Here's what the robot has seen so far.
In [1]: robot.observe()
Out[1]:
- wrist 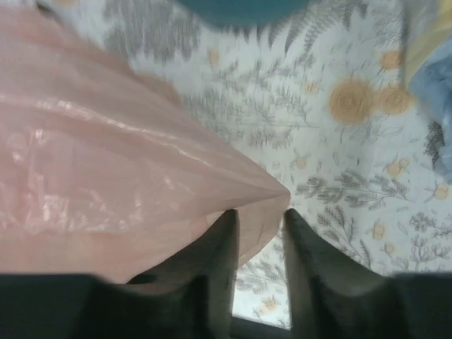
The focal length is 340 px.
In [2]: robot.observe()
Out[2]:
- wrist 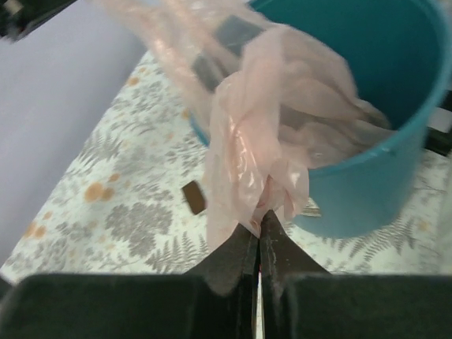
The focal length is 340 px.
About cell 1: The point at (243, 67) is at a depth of 0.362 m.
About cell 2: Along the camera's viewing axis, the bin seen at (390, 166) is 0.275 m out.
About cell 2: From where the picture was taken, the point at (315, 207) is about 0.331 m away.
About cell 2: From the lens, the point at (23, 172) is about 0.798 m away.
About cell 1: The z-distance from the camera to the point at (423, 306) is 0.029 m.
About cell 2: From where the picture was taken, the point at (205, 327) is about 0.038 m away.
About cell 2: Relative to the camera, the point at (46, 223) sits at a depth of 0.764 m.
